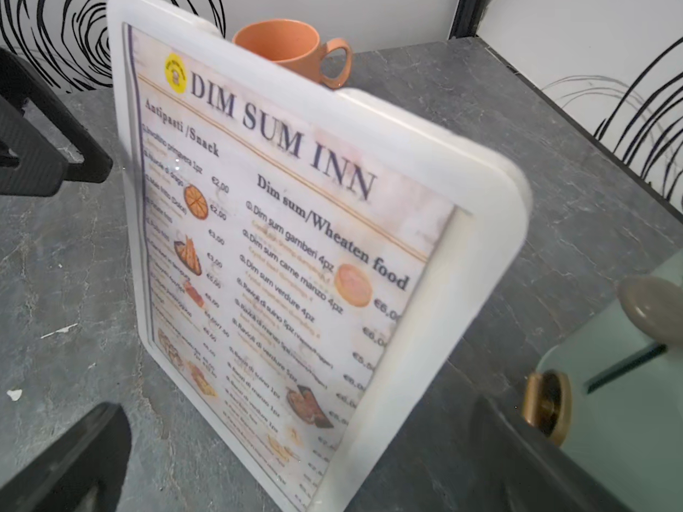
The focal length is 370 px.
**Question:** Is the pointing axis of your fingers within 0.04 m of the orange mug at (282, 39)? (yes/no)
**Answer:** no

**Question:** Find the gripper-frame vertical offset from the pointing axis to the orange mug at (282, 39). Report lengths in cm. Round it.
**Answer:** up: 6 cm

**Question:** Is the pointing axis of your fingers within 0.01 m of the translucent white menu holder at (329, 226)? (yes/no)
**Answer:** no

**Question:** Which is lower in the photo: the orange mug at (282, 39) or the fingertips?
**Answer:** the fingertips

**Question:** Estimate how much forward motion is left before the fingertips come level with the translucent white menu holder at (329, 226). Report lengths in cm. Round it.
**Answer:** ~4 cm

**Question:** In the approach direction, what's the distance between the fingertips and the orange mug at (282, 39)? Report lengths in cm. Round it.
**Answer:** ~38 cm

